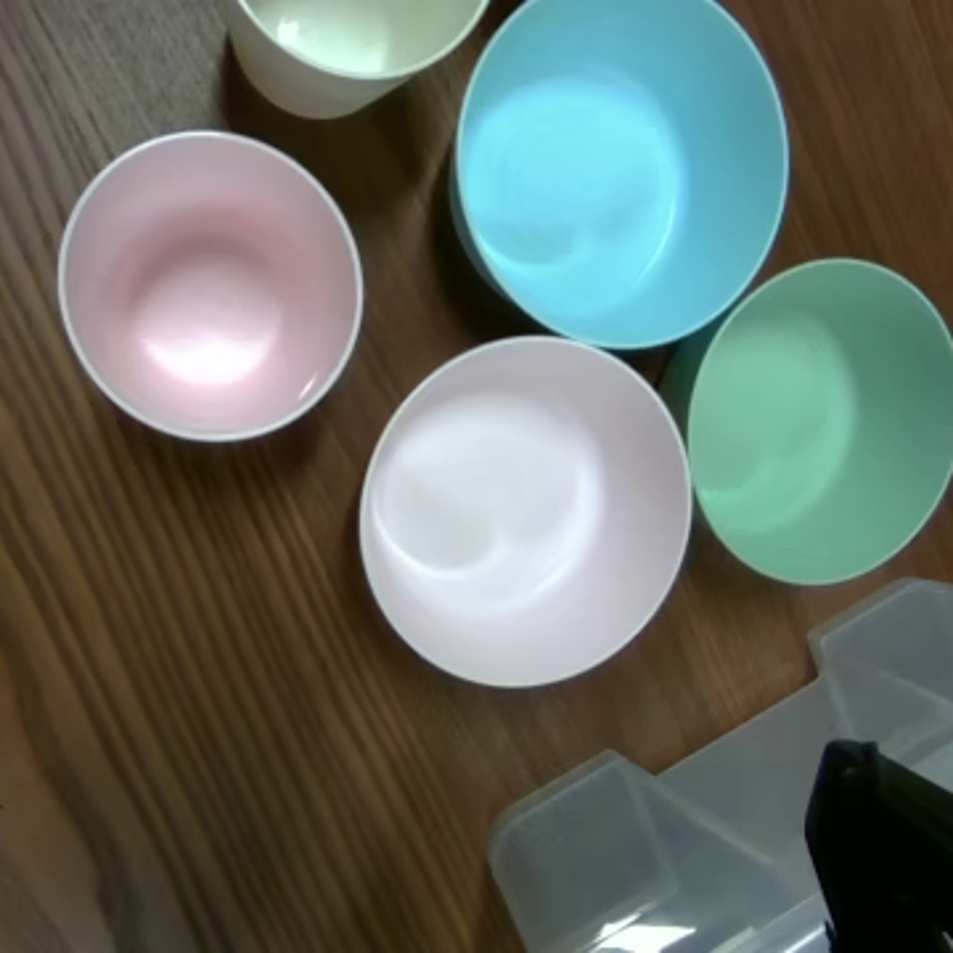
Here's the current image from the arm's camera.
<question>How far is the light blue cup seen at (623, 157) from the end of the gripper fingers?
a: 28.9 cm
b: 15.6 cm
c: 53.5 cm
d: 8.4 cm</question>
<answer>a</answer>
